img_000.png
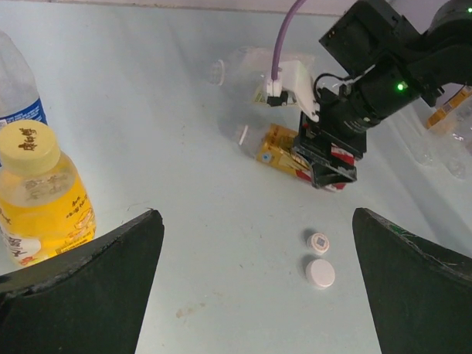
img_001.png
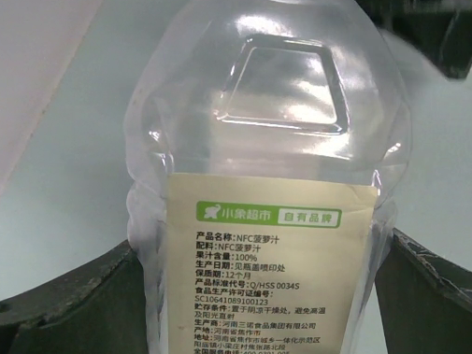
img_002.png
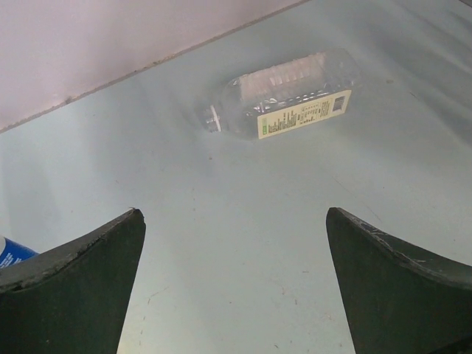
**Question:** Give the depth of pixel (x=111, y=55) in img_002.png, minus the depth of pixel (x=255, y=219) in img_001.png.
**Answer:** 467 mm

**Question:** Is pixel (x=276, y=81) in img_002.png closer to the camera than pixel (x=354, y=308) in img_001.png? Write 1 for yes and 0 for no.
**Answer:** 0

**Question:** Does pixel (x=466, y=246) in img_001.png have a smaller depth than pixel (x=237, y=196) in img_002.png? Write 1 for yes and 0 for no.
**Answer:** 1

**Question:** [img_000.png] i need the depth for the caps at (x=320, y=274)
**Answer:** 442 mm

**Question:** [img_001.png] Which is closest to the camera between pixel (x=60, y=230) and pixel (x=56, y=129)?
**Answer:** Pixel (x=60, y=230)

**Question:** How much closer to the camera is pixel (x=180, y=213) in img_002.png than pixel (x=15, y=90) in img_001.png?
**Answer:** 181 mm

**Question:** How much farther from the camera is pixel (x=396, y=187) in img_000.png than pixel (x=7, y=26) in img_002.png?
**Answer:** 124 mm

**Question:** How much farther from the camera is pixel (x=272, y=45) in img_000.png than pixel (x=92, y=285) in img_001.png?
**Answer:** 596 mm

